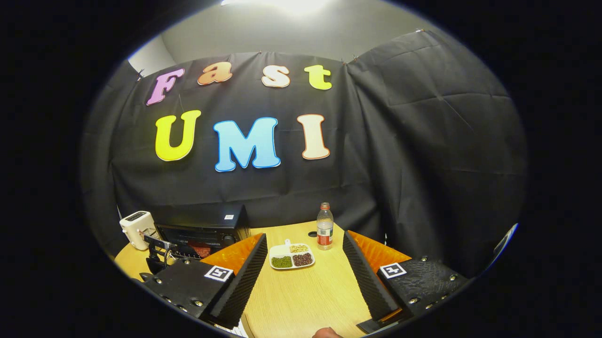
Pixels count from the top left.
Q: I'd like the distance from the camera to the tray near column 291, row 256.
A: Close to 41.7 cm.
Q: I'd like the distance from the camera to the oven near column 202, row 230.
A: Close to 32.7 cm.
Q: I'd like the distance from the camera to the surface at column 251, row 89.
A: Close to 71.2 cm.
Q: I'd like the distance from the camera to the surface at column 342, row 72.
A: Close to 91.2 cm.
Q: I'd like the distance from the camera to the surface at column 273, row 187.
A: Close to 72.6 cm.
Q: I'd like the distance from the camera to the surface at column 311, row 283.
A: Close to 29.7 cm.
